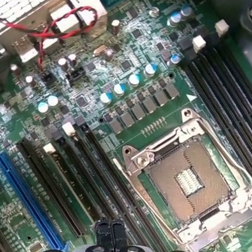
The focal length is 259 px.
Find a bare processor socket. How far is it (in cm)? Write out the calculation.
Pixel: (189, 183)
Edge pixels: (159, 137), (225, 228)
Apparent size = sqrt((225 - 159)^2 + (228 - 137)^2) = 112 px
True size: about 8.6 cm
Distance = focal length * true size / apparent size = 259 * 8.6 / 112 = 19.9 cm
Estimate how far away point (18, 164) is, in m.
0.21
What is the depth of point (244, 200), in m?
0.20
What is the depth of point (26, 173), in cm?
21.2
